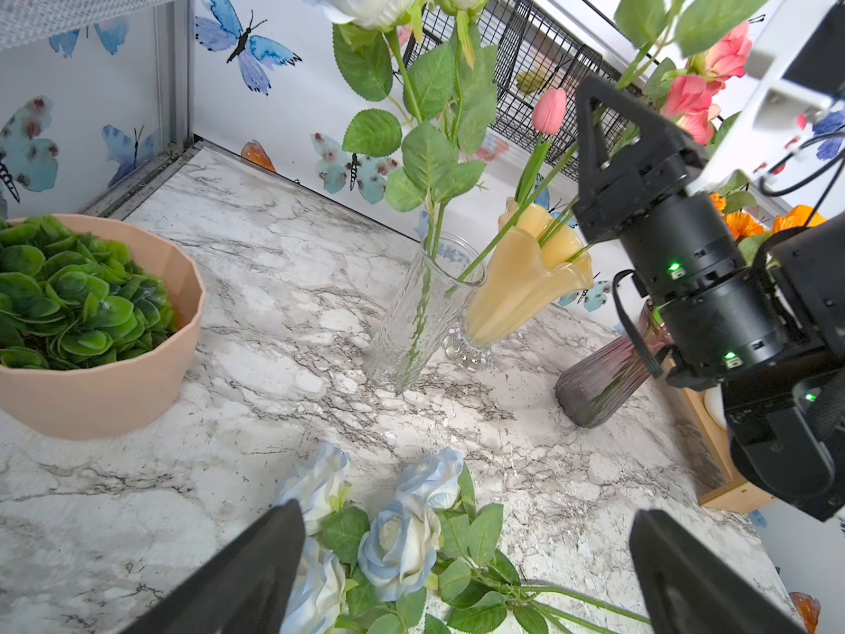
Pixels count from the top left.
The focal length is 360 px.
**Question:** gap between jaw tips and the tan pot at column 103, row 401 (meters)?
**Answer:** 0.294 meters

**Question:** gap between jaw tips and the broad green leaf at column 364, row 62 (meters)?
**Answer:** 0.271 meters

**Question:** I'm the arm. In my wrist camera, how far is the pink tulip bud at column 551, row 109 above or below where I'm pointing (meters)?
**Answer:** Up 0.108 meters

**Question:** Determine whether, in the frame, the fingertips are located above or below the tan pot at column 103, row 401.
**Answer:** Below

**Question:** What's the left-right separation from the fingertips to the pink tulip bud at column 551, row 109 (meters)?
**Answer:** Right 0.094 meters

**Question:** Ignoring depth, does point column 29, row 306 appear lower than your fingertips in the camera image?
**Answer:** No

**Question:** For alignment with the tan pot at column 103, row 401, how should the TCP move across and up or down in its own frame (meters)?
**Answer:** Left 0.252 meters, then down 0.069 meters

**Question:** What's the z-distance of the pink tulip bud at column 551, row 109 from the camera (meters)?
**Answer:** 0.390 meters

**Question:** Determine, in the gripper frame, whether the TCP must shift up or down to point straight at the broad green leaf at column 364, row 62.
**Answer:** Up

